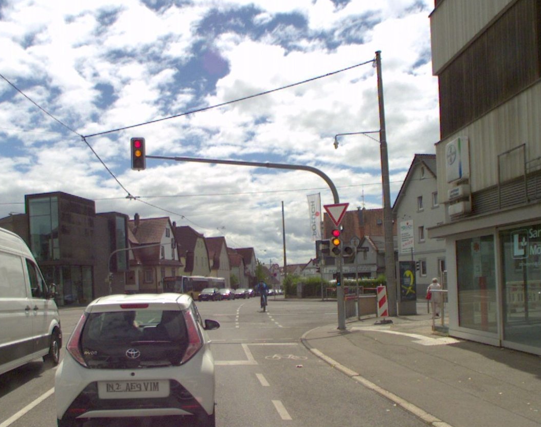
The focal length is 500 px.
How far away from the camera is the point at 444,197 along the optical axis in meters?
12.3

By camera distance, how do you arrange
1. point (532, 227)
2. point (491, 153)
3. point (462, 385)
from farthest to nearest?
point (491, 153) > point (532, 227) > point (462, 385)

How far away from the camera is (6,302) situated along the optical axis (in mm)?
6927

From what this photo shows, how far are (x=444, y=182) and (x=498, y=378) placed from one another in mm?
5705

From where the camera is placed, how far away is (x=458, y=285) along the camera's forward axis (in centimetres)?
1184

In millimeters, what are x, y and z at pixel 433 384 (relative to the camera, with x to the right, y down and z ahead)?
(2289, 2462, 7325)

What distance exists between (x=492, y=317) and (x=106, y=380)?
8352 mm

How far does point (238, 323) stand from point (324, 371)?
37.5 feet

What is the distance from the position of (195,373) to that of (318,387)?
329cm

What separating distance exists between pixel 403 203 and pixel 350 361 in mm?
43614

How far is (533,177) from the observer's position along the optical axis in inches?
357

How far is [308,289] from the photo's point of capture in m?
48.1

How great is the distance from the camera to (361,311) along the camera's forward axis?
21.8 m

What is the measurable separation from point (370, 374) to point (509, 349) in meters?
3.07

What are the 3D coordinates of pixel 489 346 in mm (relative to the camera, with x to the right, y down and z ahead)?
(4235, 2651, 10332)

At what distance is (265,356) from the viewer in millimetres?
10464

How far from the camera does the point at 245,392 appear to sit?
272 inches

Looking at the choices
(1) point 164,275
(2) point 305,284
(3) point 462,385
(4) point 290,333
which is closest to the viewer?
(3) point 462,385

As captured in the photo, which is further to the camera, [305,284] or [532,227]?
[305,284]

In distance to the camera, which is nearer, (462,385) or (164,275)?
(462,385)

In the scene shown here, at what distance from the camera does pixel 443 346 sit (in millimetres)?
10687

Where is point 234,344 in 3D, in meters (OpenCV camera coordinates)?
(-1.00, 3.37, 12.58)

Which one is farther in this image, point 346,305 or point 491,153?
point 346,305
